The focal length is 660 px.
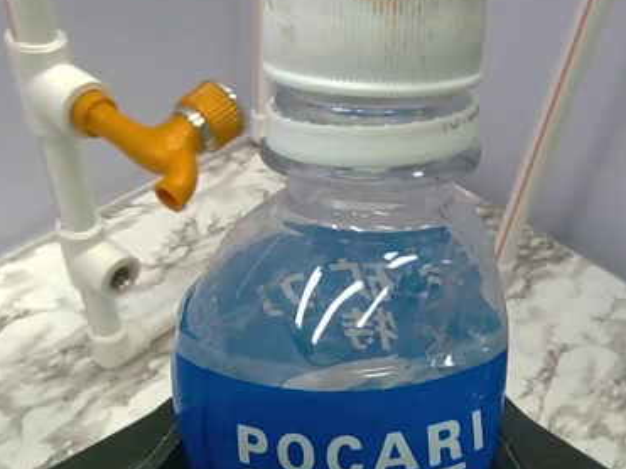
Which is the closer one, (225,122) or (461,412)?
(461,412)

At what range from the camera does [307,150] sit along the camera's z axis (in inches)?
3.49

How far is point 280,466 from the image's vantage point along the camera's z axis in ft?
0.288

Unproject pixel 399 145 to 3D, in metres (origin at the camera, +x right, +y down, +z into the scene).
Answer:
(0.011, -0.011, 0.086)

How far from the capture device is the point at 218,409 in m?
0.090

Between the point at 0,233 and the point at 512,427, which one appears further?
the point at 0,233

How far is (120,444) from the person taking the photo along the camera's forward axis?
0.316 ft

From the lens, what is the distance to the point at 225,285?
9.6cm

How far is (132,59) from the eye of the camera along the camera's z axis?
0.749 meters

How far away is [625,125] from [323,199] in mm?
775

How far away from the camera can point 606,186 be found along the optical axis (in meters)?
0.812

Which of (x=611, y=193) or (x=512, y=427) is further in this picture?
(x=611, y=193)

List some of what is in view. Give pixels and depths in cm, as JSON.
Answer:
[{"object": "orange tap", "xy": [178, 134], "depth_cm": 39.9}]

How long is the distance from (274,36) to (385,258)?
32mm

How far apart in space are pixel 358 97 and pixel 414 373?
36mm

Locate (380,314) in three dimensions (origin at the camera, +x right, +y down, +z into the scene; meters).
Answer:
(0.009, 0.011, 0.088)

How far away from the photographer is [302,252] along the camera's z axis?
9.2 centimetres

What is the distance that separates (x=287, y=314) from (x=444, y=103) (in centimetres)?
3.5
